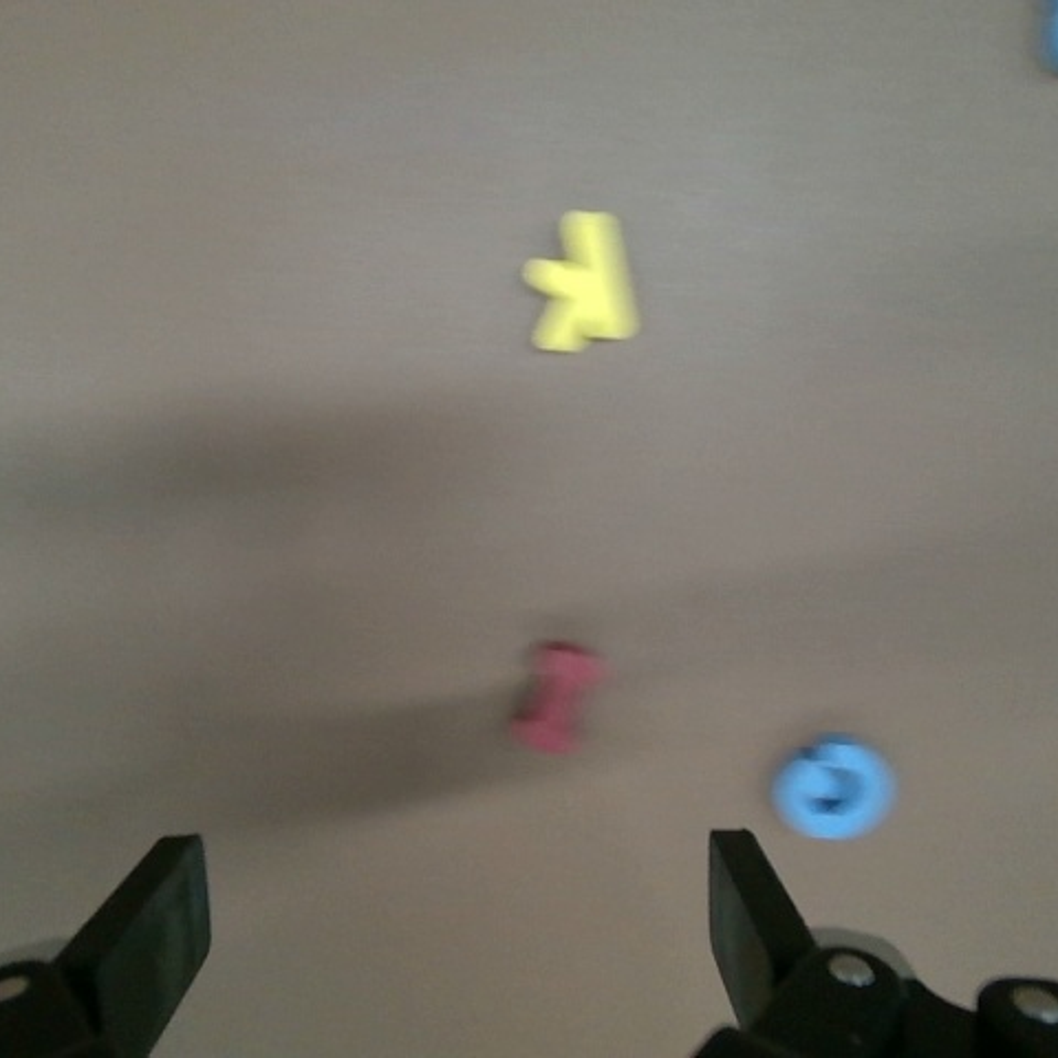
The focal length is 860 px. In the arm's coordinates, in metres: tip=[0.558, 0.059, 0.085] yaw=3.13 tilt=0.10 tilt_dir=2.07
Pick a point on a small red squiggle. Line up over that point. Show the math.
Small red squiggle: pixel (556, 695)
Going straight down, the gripper lands at: (461, 670)
Gap right in the picture ≈ 0.028 m
Gap up in the picture ≈ -0.009 m
Picture right, in the arm's axes = (cos(yaw), sin(yaw)) = (cos(3.13), sin(3.13)) = (-1.000, 0.012)
Picture up, in the arm's axes = (-sin(yaw), cos(yaw)) = (-0.012, -1.000)
Move = gap right × picture right + gap up × picture up = 0.028 × (-1.000, 0.012) + (-0.009) × (-0.012, -1.000) = (-0.028, 0.009) m
Target = tip + move = (0.558, 0.059) + (-0.028, 0.009) = (0.530, 0.068) m
Length of the move = √((-0.028)² + 0.009²) = 0.029 m
Lined up before the move (within 0.02 m)? 0.029 ≥ 0.02, so no
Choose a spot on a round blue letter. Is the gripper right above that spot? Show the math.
Round blue letter: pixel (834, 787)
Going straight down, the gripper lands at: (461, 670)
Gap right in the picture ≈ 0.116 m
Gap up in the picture ≈ -0.043 m
Picture right, in the arm's axes = (cos(yaw), sin(yaw)) = (cos(3.13), sin(3.13)) = (-1.000, 0.012)
Picture up, in the arm's axes = (-sin(yaw), cos(yaw)) = (-0.012, -1.000)
Move = gap right × picture right + gap up × picture up = 0.116 × (-1.000, 0.012) + (-0.043) × (-0.012, -1.000) = (-0.115, 0.044) m
Target = tip + move = (0.558, 0.059) + (-0.115, 0.044) = (0.443, 0.103) m
Length of the move = √((-0.115)² + 0.044²) = 0.123 m
Lined up (within 0.02 m)? 0.123 ≥ 0.02, so no
